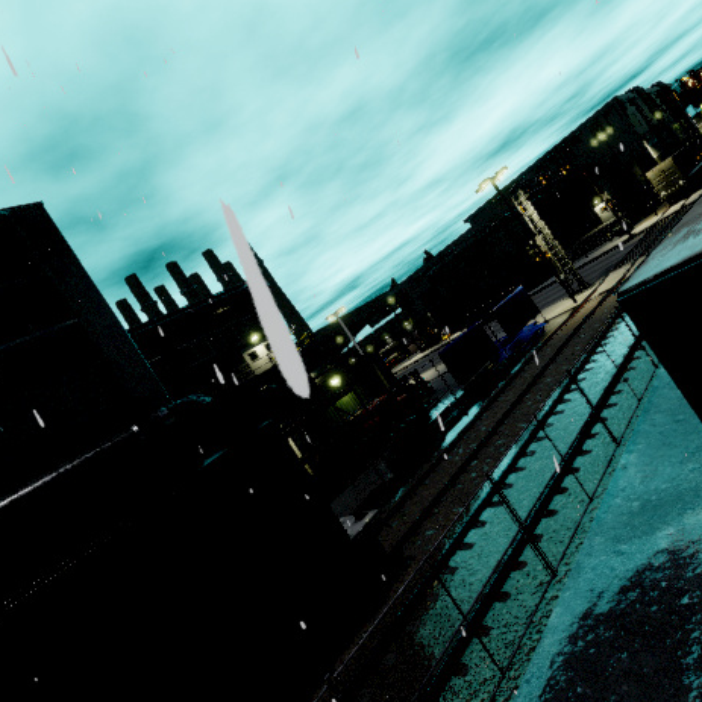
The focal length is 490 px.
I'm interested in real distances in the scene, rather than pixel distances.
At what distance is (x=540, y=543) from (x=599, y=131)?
8129 cm

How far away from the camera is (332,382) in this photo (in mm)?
29233

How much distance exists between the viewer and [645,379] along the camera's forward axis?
533 inches

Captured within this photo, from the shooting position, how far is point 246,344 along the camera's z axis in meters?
36.5

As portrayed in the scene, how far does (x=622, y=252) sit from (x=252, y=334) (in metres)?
32.2

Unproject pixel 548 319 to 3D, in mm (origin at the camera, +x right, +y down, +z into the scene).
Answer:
(13298, -2163, 32208)

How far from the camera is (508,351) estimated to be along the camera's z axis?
29330 mm

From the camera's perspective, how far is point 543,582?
8519 mm

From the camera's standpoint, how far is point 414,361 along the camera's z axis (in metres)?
70.5

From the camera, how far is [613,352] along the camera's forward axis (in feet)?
56.6

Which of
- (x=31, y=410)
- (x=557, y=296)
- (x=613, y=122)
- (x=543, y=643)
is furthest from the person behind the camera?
(x=613, y=122)

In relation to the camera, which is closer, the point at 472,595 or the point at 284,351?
the point at 284,351

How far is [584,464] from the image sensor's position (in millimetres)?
11229

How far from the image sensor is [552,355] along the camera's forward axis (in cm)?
2132

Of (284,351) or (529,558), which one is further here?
(529,558)

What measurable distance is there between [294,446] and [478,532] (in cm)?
1609

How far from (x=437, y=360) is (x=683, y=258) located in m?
48.5

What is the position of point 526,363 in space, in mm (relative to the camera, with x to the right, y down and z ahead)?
(8682, 583, 23656)

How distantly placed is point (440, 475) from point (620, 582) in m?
9.43

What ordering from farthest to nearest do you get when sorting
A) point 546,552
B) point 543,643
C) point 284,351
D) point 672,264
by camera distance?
point 546,552
point 543,643
point 672,264
point 284,351

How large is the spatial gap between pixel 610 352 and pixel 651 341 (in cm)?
1122

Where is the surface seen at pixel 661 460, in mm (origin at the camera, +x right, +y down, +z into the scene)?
(6648, 2327, 10225)

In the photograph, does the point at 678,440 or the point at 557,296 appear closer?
the point at 678,440
